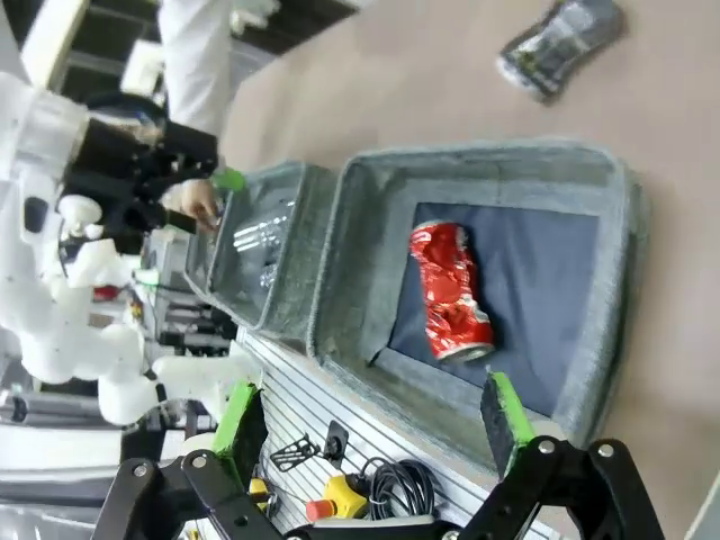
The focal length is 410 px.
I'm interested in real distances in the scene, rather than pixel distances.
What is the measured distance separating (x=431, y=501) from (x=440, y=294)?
0.34 meters

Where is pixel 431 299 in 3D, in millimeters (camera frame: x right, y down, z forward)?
(62, 18, 350)

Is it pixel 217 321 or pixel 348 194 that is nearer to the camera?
pixel 348 194

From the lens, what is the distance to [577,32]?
0.863ft

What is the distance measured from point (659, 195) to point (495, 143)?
0.13 m

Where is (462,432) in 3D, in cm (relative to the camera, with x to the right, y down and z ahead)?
(8.1, 12.1, 29.9)

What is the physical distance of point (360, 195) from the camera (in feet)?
1.39

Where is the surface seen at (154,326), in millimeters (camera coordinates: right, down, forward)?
(-1210, 282, 2179)

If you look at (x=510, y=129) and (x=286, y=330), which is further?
(x=286, y=330)

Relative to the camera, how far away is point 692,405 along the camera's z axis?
20.4cm

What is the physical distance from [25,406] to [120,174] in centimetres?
226.0

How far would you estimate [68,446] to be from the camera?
9.261 ft

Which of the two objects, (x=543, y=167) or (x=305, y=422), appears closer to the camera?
(x=543, y=167)

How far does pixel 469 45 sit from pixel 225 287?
1.791 feet

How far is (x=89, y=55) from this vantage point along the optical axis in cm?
391.0

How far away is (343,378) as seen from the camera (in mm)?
376

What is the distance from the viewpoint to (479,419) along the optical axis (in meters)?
0.33

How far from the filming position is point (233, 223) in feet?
2.29

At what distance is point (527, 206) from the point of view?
32.5cm

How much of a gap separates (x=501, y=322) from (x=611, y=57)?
259mm

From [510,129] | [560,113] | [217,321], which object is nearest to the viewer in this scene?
[560,113]

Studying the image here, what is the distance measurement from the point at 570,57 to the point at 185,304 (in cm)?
243.6

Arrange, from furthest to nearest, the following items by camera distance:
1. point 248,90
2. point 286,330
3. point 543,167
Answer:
point 248,90
point 286,330
point 543,167
